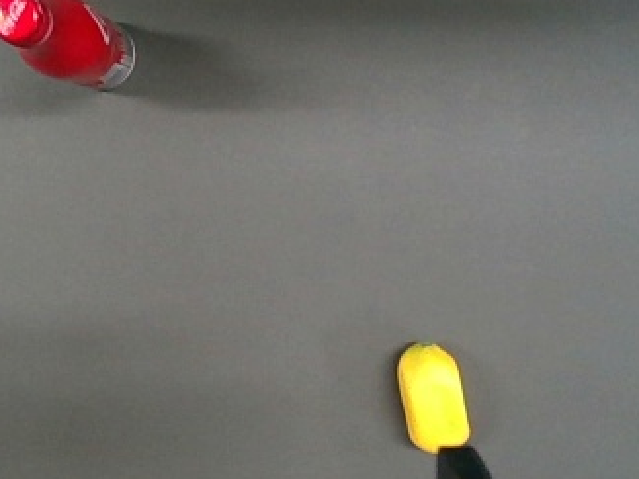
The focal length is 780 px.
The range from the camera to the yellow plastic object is 22.7 in.
